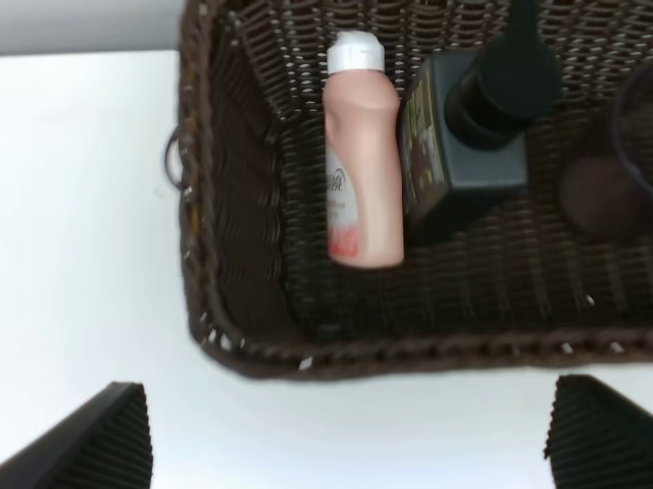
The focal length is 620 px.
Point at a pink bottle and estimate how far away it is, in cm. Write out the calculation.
Pixel: (361, 153)
Edge pixels: (358, 32), (366, 268)
Size in pixels = √((366 - 358)² + (268 - 32)²) = 236 px
True size ≈ 11.0 cm
Distance from the camera = focal length · true size / size in pixels = 620 · 11.0 / 236 = 28.9 cm
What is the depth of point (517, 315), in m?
0.334
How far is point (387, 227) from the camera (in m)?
0.283
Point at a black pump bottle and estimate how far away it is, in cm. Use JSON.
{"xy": [469, 123], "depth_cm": 22.8}
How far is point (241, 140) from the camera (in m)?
0.308
